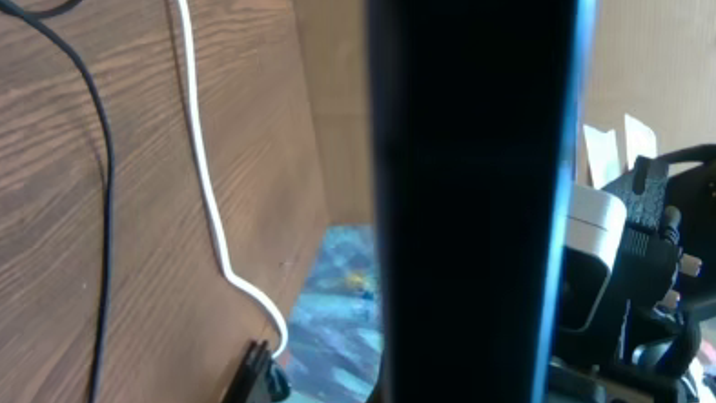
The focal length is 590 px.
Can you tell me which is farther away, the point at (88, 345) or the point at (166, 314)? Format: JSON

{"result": "point at (166, 314)"}

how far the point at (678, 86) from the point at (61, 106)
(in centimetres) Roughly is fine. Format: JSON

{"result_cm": 87}

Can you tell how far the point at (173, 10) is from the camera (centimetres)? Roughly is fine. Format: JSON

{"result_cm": 57}

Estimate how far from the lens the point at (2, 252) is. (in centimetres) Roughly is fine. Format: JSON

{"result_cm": 37}

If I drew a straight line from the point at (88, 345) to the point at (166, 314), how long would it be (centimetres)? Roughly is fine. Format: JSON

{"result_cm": 10}

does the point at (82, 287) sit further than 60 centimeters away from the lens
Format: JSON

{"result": false}

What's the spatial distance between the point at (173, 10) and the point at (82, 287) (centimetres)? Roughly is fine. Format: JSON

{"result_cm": 27}

